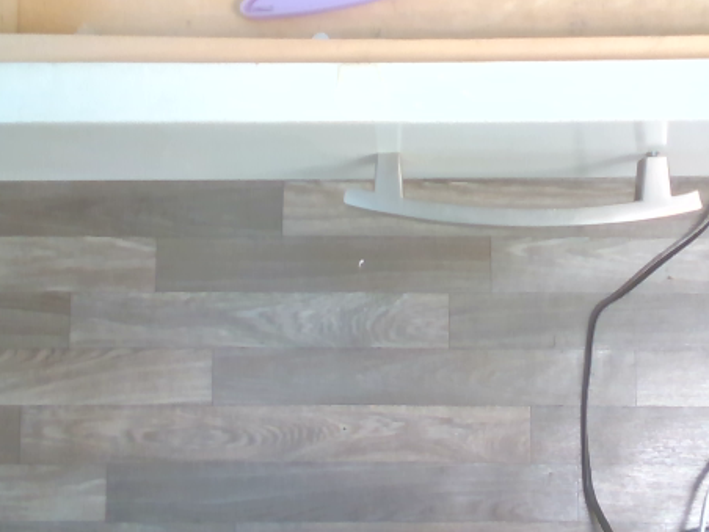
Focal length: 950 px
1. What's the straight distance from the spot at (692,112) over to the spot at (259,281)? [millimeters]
849 millimeters
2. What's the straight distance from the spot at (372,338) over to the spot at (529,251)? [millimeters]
209 millimeters
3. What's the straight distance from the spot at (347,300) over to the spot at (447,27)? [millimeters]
720 millimeters
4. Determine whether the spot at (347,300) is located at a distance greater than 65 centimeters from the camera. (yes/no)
yes
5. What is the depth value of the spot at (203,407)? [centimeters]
111.4 centimeters
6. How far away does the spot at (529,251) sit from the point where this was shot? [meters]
1.103 meters
